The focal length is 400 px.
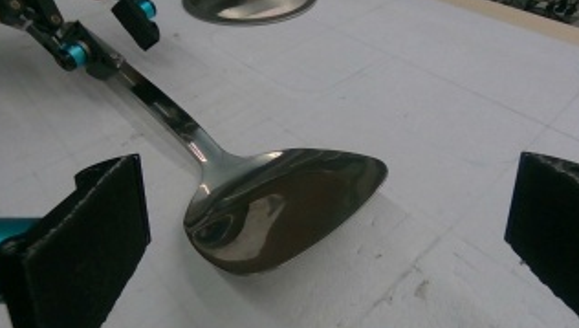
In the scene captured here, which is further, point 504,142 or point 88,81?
point 88,81

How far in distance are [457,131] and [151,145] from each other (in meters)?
0.200

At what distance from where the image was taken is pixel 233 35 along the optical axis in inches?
14.36

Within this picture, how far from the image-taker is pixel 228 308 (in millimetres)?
177

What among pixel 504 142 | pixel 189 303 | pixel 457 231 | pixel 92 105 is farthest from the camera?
pixel 92 105

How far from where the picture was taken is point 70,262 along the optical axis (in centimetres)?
6.5

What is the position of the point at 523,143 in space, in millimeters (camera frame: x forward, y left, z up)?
(253, -148, 13)

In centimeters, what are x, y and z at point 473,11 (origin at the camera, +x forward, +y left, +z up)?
(39.1, -18.2, 15.1)

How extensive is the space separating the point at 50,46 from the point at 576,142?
0.342m

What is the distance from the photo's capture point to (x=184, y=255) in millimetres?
197

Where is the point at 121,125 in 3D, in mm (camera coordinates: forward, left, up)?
(273, 116, 27)

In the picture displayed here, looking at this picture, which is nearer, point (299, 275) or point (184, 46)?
point (299, 275)

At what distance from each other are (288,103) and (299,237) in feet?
0.459

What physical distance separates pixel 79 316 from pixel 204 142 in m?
0.181

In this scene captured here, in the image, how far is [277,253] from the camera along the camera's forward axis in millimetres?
166

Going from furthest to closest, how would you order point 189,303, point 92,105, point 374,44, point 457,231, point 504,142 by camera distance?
1. point 374,44
2. point 92,105
3. point 504,142
4. point 457,231
5. point 189,303

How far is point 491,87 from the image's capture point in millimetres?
297

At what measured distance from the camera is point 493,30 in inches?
14.30

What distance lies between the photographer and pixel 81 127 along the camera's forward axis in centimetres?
27.3

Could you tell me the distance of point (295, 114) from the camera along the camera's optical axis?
277mm

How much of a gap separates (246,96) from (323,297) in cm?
16.6

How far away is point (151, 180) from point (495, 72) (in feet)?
0.877
